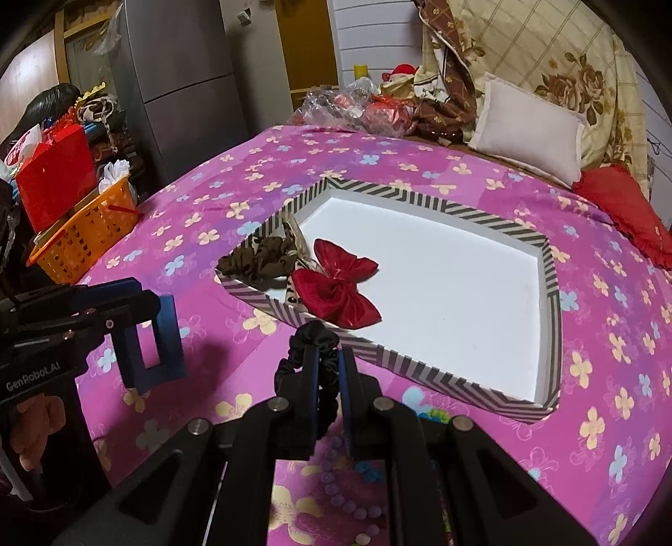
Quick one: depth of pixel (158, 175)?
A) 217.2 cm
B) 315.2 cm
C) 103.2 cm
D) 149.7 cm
C)
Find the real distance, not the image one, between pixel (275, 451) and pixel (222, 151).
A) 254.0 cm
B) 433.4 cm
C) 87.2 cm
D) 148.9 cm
D)
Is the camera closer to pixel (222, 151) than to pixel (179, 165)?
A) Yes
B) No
B)
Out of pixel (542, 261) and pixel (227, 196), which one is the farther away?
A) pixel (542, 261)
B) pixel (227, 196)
B)
